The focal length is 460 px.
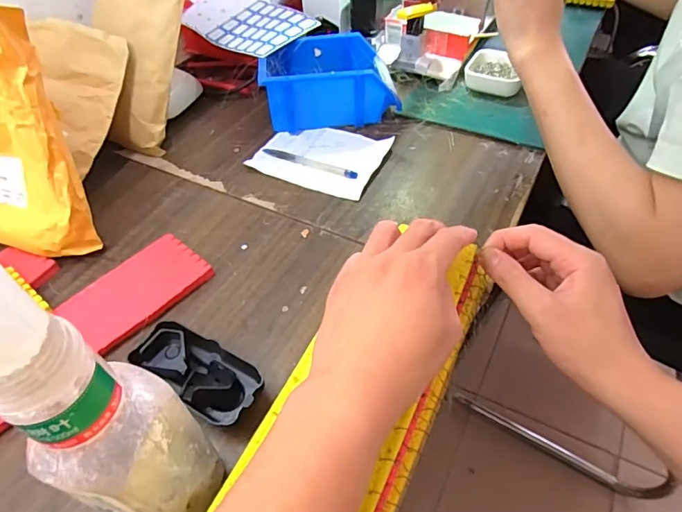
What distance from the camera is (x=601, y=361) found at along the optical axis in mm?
297

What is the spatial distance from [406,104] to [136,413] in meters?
0.532

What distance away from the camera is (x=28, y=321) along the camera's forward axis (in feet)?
0.540

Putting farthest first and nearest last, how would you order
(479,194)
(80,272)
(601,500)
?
(601,500)
(479,194)
(80,272)

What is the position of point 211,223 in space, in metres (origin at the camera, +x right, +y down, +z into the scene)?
(-0.142, -0.036, 0.503)

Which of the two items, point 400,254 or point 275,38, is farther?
point 275,38

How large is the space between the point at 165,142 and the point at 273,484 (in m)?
0.503

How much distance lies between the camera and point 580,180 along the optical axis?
1.519 ft

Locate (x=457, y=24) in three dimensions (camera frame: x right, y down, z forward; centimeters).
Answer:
(17.1, -33.9, 67.0)

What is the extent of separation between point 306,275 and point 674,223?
1.079 ft

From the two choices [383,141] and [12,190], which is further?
[383,141]

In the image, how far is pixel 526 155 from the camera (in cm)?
56.0

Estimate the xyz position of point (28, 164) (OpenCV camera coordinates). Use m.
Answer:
(-0.287, -0.084, 0.420)

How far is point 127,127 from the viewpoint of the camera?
56.6 centimetres

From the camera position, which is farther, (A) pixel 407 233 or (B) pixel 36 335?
(A) pixel 407 233

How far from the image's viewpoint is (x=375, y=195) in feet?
1.710

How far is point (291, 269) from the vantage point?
1.495 feet

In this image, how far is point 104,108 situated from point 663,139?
58.2 cm

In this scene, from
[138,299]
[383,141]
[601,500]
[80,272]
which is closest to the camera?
[138,299]

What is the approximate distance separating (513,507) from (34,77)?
41.31 inches

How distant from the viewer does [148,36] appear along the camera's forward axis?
54.0 centimetres

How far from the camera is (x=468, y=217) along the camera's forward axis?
0.496 meters

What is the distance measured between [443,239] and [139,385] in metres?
0.200
